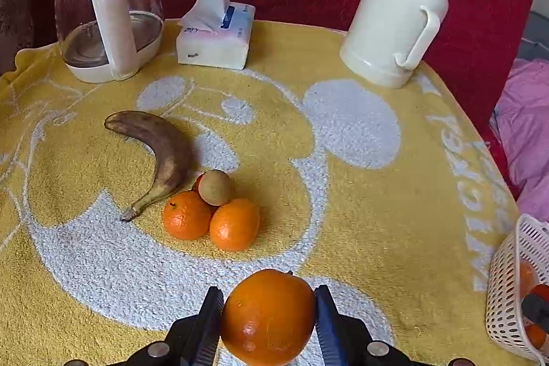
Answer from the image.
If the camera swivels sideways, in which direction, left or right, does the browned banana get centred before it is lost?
left
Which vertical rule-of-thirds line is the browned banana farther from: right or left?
right
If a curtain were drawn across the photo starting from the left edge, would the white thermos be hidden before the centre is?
no
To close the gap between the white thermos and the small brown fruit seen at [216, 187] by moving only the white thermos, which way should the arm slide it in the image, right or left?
left
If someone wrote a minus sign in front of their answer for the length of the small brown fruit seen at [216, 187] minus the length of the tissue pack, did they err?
no
